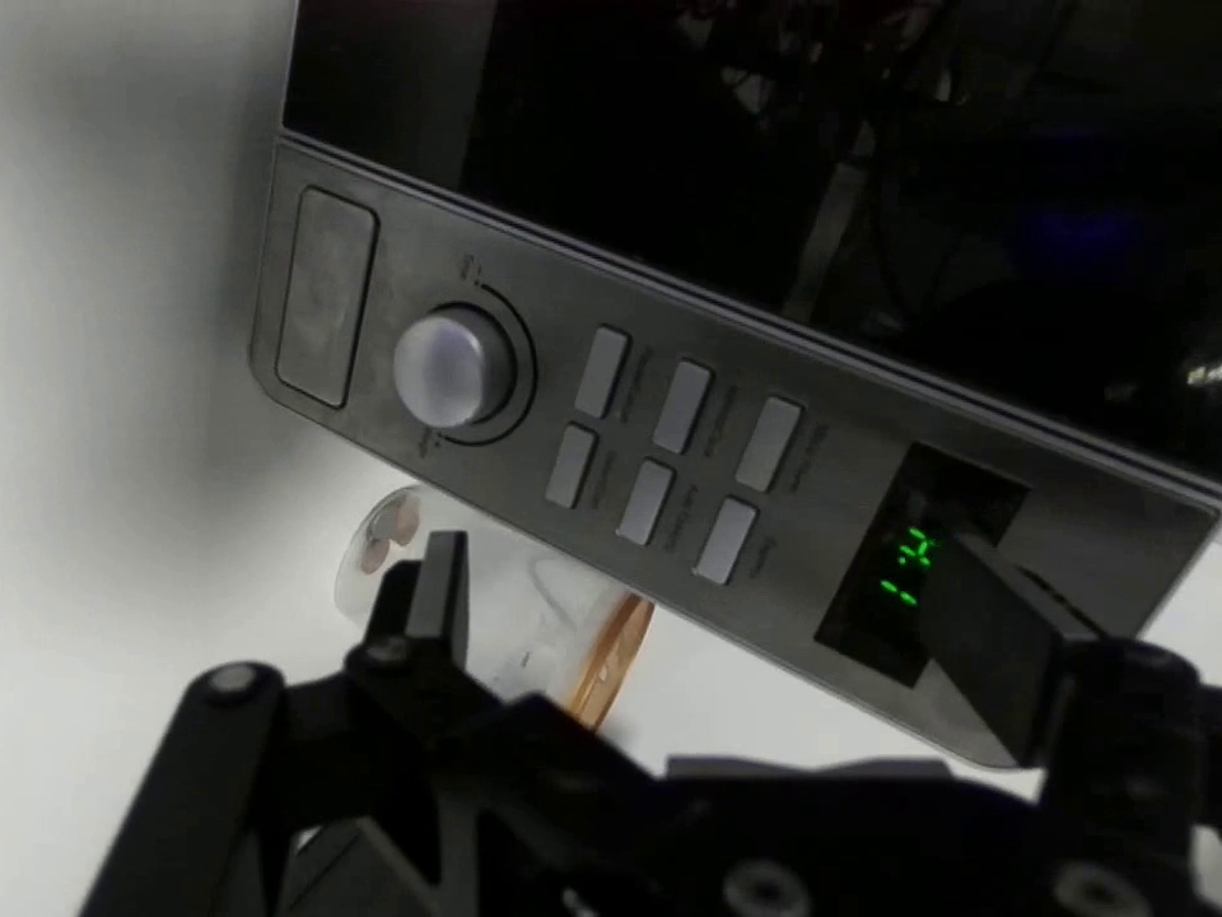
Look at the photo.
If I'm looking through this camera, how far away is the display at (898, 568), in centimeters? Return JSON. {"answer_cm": 20.5}
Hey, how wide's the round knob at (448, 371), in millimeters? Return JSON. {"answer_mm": 32}
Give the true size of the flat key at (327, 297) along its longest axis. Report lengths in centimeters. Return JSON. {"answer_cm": 5.8}
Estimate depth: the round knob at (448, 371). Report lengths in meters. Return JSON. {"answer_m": 0.237}
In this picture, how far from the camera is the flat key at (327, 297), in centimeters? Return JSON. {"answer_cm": 26.2}
